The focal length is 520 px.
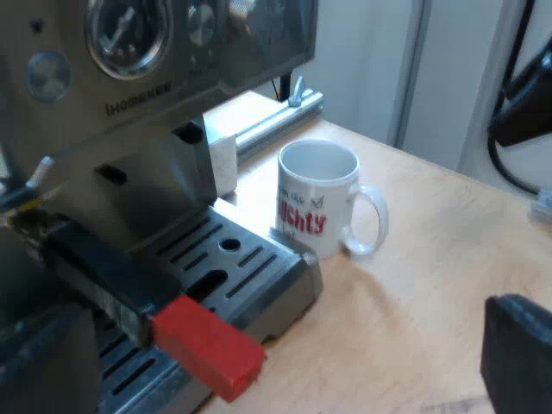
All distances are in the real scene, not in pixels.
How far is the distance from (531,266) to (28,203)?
489mm

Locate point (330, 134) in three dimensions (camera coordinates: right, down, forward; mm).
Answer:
(68, -121, 743)

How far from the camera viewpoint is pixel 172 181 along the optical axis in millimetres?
458

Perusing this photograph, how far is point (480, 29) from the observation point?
4.065ft

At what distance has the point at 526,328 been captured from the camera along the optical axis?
101mm

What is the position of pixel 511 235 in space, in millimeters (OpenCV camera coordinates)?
(254, 17, 586)

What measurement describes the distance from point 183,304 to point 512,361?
0.481ft

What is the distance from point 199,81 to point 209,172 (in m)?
0.227

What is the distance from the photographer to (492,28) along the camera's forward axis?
122.1 cm

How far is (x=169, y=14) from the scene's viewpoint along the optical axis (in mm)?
241

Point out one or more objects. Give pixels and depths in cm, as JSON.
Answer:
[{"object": "wooden table", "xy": [431, 302], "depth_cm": 50.1}, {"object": "mug", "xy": [316, 197], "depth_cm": 48.6}, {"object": "espresso machine", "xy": [129, 94], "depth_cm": 24.1}, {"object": "drip tray", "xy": [250, 259], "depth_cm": 44.7}, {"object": "holder", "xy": [112, 285], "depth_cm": 22.4}]

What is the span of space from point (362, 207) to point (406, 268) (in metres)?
0.106

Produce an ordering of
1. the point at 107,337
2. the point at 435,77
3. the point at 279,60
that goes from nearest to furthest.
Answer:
1. the point at 279,60
2. the point at 107,337
3. the point at 435,77

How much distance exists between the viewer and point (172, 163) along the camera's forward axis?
1.473 feet

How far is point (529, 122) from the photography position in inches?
15.29

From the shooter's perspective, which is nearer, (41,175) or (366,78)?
(41,175)

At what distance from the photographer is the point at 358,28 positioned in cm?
142.8

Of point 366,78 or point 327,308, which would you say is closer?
point 327,308
